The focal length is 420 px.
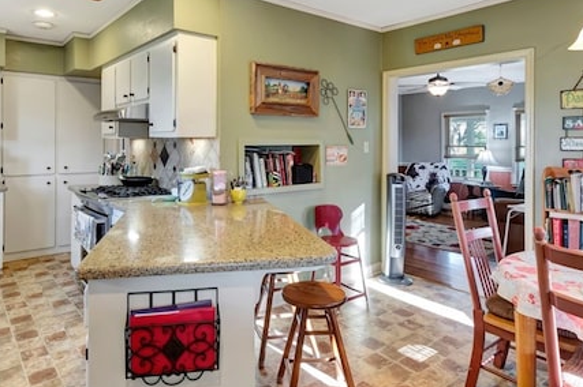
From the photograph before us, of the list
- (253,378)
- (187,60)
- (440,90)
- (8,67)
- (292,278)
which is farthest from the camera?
(440,90)

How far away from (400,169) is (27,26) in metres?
7.36

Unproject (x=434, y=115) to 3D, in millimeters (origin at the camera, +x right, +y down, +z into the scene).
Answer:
(3294, -1826, 9964)

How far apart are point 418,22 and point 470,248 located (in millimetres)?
2691

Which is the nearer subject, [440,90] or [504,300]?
[504,300]

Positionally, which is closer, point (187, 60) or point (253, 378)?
point (253, 378)

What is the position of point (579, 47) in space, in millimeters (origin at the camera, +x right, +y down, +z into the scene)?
(1372, -705, 2108)

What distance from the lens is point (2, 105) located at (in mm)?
4505

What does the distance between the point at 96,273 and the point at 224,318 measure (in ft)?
1.59

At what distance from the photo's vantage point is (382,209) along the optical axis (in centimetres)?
456

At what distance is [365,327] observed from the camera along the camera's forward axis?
3.21 meters

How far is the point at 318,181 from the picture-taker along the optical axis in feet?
13.0

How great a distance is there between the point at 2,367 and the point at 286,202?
235 cm

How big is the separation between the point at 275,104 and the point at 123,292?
2.40 meters

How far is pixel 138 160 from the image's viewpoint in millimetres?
4749

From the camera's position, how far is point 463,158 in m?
9.68

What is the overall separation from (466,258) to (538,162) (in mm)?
1614

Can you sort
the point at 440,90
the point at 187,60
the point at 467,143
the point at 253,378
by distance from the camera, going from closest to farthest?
the point at 253,378
the point at 187,60
the point at 440,90
the point at 467,143

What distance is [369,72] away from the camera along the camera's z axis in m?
4.39

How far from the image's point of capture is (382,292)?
400 centimetres

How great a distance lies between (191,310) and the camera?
57.3 inches

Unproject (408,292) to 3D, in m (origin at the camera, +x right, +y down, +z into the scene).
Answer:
(1.09, 0.93, 4.03)
